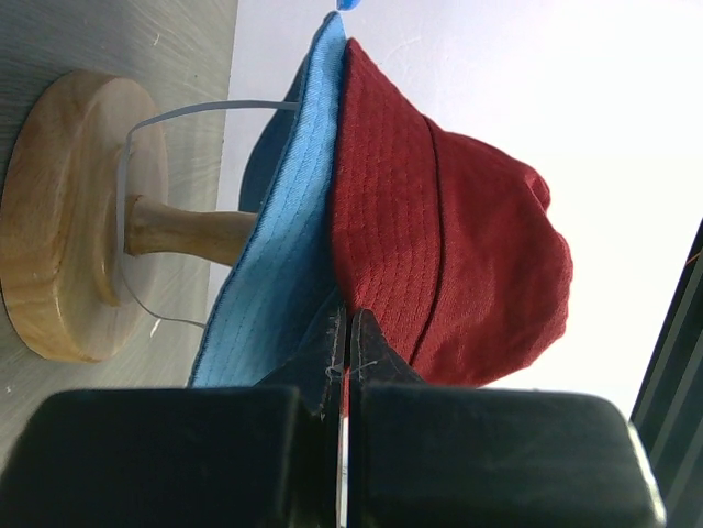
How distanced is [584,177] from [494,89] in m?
0.236

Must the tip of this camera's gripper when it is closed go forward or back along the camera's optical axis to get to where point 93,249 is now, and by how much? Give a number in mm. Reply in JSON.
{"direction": "forward", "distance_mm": 47}

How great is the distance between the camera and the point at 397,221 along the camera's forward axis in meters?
0.157

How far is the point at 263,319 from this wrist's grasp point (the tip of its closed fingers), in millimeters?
28

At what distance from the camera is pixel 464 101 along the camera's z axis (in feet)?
2.329

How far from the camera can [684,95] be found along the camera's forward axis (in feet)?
2.458

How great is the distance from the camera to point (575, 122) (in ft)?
2.431

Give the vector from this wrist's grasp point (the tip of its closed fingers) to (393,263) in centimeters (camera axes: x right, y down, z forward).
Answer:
(1.7, -1.8, 0.4)

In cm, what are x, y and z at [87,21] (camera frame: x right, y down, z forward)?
(-13.1, -12.1, 21.0)

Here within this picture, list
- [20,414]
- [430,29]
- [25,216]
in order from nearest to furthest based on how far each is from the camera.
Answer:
[25,216] < [20,414] < [430,29]

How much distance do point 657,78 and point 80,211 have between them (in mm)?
901

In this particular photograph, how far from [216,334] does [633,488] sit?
0.124 m

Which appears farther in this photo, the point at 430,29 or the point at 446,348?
the point at 430,29

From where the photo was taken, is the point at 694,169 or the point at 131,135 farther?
the point at 694,169

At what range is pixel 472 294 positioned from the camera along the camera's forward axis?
176 millimetres

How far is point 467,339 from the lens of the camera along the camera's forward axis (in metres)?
0.178

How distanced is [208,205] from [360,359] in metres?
0.551

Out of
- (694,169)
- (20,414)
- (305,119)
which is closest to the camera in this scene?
(305,119)

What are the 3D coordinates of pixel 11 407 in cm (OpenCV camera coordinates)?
(-15.1, 6.3, 18.8)

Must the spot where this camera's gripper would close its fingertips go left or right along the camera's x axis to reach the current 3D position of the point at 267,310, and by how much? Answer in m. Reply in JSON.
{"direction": "left", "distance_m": 0.026}

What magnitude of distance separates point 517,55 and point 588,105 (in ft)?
0.511

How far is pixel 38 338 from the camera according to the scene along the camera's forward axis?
18.0cm

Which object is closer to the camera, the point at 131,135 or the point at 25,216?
the point at 25,216

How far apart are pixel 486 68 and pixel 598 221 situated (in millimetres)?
357

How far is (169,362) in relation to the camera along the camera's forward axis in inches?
19.52

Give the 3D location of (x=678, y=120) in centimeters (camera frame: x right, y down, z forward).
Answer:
(58.8, -26.1, 76.3)

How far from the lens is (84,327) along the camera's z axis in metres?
0.199
